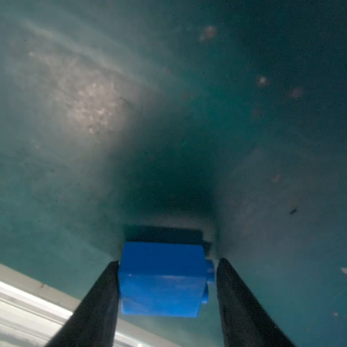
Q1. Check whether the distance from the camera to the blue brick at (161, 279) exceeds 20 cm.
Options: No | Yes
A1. No

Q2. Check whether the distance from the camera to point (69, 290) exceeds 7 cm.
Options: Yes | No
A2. Yes

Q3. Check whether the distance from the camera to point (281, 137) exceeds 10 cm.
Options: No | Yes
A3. No

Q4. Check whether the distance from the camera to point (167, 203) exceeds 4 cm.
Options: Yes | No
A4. Yes

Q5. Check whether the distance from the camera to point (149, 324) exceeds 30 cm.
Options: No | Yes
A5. No

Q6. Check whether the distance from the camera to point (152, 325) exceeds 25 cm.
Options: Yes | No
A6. No

